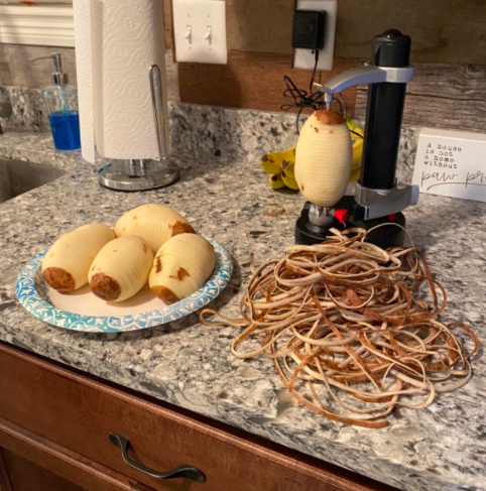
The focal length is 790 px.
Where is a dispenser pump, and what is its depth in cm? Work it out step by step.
Position in the image: (62, 107)
Endpoints: (51, 52), (70, 149)
Span in pixels = sqrt((70 - 51)**2 + (149 - 52)**2) = 99 px
Physical span ~ 19.5 cm
Distance from the camera = focal length * physical span / span in pixels = 790 * 19.5 / 99 = 155.6 cm
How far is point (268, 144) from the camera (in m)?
1.444
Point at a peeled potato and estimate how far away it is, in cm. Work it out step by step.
Position in the image: (324, 158)
Endpoints: (322, 206), (326, 110)
Span in pixels = sqrt((326 - 322)**2 + (206 - 110)**2) = 96 px
Physical span ~ 12.1 cm
Distance from the camera = focal length * physical span / span in pixels = 790 * 12.1 / 96 = 99.6 cm
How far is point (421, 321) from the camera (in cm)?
90.5
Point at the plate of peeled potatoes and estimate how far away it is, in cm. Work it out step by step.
Position in the image: (125, 274)
Endpoints: (16, 292), (228, 256)
Span in pixels = sqrt((228 - 16)**2 + (292 - 256)**2) = 215 px
Physical span ~ 26.5 cm
Distance from the camera = focal length * physical span / span in pixels = 790 * 26.5 / 215 = 97.4 cm
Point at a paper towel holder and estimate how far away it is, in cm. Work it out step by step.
Position in the image: (140, 166)
Endpoints: (132, 191), (159, 69)
Span in pixels = sqrt((159 - 132)**2 + (191 - 69)**2) = 125 px
Physical span ~ 21.9 cm
Distance from the camera = focal length * physical span / span in pixels = 790 * 21.9 / 125 = 138.4 cm
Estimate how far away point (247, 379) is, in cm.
87.1
